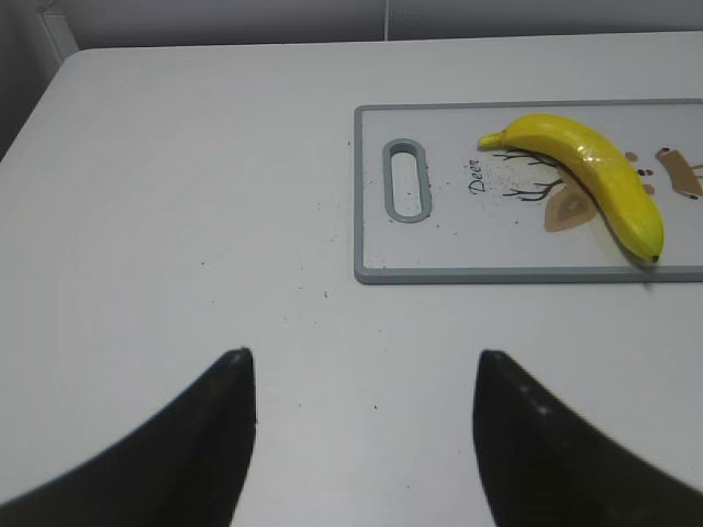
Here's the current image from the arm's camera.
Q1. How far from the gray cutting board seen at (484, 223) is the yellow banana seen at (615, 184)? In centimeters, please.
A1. 10.6 centimetres

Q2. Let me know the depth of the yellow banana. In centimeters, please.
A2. 43.6 centimetres

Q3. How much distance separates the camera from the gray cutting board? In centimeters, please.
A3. 45.2 centimetres

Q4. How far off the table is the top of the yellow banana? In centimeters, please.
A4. 3.9 centimetres

